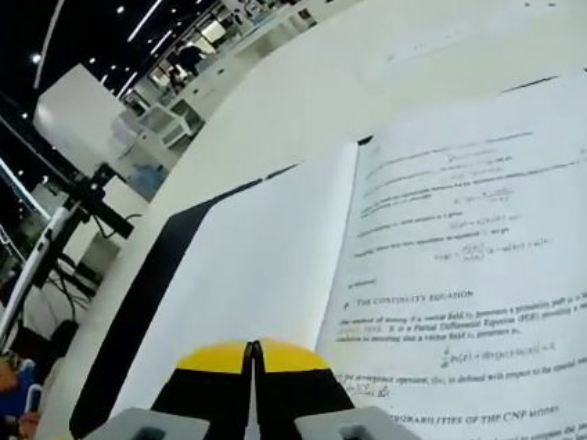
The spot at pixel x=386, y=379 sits 95 mm from the camera.
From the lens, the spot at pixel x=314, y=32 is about 692 mm away.
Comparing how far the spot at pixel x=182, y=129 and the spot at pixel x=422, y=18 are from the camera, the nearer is the spot at pixel x=422, y=18.
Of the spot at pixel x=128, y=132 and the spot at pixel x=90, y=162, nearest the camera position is the spot at pixel x=128, y=132.
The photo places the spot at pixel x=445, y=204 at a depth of 129 mm.
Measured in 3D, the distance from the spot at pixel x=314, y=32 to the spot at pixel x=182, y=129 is 2537 mm.
